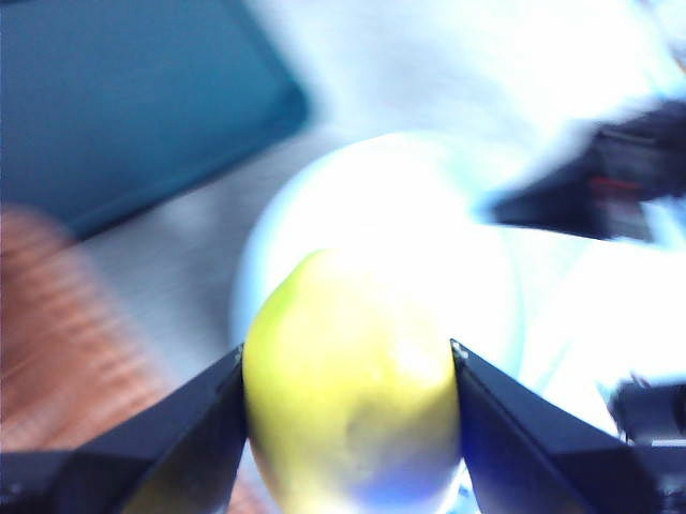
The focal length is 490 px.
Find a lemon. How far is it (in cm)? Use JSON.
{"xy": [352, 391], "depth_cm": 9.8}
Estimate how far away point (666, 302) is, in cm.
59.0
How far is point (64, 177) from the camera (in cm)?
29.7
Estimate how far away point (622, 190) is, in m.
0.255
